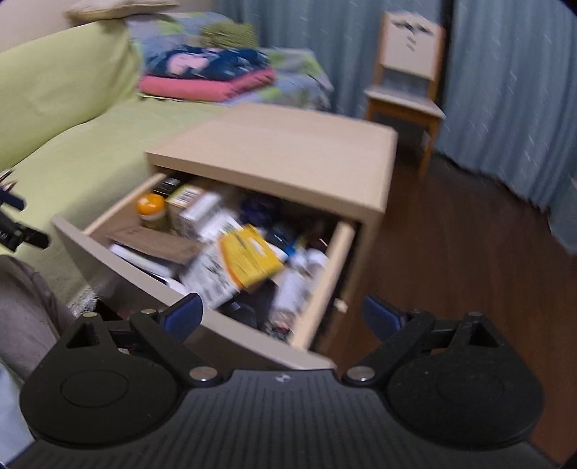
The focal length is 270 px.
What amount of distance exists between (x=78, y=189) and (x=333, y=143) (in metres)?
0.528

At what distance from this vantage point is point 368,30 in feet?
3.807

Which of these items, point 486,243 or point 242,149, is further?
point 486,243

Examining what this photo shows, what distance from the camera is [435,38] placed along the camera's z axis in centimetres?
98.3

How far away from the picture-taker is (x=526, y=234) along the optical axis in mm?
1105

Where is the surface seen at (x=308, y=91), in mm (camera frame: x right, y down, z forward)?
(118, -848, 1301)

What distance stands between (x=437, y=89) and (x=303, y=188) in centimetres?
141.8

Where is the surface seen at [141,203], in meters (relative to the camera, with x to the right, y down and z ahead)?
(-0.225, -0.079, 0.397)

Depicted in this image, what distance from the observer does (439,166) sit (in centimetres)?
152.8

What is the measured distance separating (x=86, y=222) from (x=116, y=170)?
5.41 inches

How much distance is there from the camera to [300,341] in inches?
9.93

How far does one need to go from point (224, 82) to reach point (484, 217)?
1.345m

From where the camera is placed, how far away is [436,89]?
1.169 m

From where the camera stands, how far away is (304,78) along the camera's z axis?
4.246 feet

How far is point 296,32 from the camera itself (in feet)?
4.167

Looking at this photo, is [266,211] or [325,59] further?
[325,59]

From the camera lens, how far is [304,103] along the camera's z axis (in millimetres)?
1324

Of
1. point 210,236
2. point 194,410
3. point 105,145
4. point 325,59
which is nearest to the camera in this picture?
point 194,410

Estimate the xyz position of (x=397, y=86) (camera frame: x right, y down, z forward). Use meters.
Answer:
(0.617, -0.927, 1.273)

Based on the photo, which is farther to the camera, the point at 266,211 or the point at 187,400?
the point at 266,211

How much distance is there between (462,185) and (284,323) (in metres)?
1.546

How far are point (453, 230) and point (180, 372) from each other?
1286mm

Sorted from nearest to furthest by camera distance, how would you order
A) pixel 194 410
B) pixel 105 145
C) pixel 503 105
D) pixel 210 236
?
1. pixel 194 410
2. pixel 210 236
3. pixel 105 145
4. pixel 503 105
